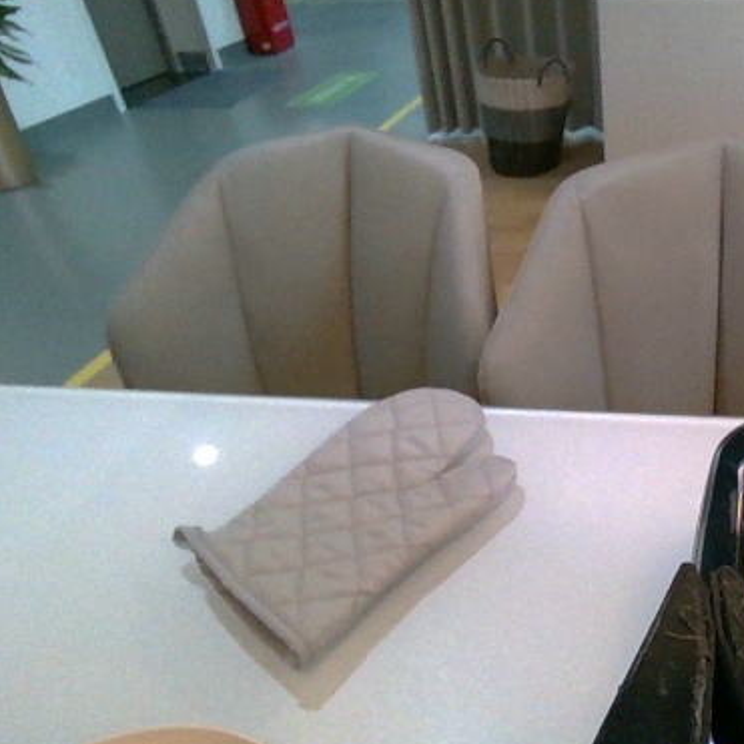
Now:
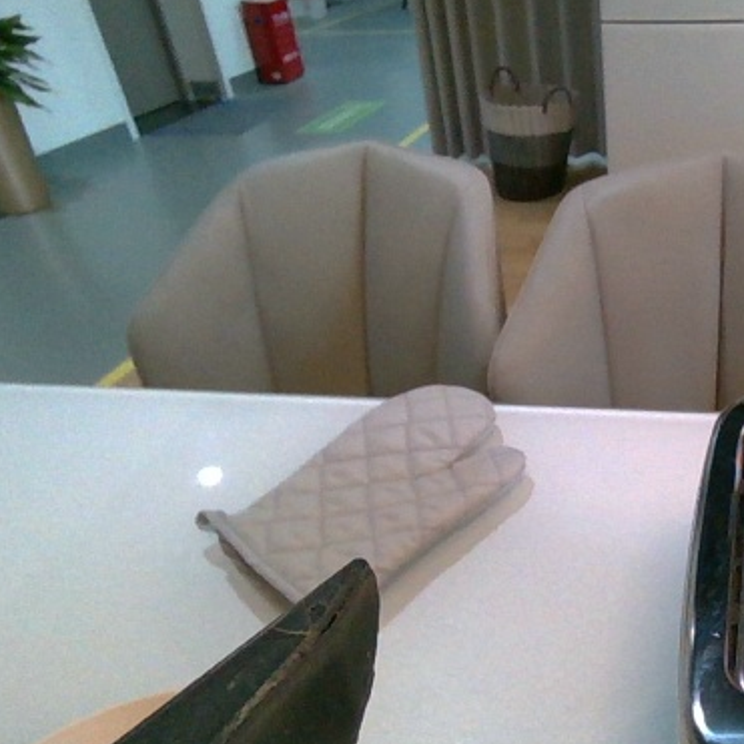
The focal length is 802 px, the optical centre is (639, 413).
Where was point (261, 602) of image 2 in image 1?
[240, 625]
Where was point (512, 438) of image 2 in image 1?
[503, 444]
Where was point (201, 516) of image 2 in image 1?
[178, 532]
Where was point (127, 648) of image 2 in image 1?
[99, 676]
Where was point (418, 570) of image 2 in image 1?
[404, 589]
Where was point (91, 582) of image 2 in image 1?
[63, 603]
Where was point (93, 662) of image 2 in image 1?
[63, 692]
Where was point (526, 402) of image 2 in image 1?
[518, 404]
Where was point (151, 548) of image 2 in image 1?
[126, 565]
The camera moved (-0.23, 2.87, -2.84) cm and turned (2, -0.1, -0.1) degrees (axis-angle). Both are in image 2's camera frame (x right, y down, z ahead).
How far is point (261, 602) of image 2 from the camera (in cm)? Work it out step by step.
In image 1: (240, 625)
Lens distortion: small
Without the rotation = (240, 625) rotated by (-2, 0.1, 0.1) degrees = (237, 654)
Disparity in y = 654 - 602 = 52 px
Pixels from centre = 654 - 413 = 241 px
Depth = (focal length * move down - pixels from centre * move ahead) / disparity = (802 * 2.87 - 241 * (-2.84)) / 52 = (2301.74 - (-684.44)) / 52 = 2986.18 / 52 = 57.4 cm
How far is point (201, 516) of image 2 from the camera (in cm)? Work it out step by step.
In image 1: (178, 532)
Lens distortion: small
Without the rotation = (178, 532) rotated by (-2, 0.1, 0.1) degrees = (177, 560)
Disparity in y = 560 - 516 = 44 px
Pixels from centre = 560 - 413 = 147 px
Depth = (focal length * move down - pixels from centre * move ahead) / disparity = (802 * 2.87 - 147 * (-2.84)) / 44 = (2301.74 - (-417.48)) / 44 = 2719.22 / 44 = 61.8 cm
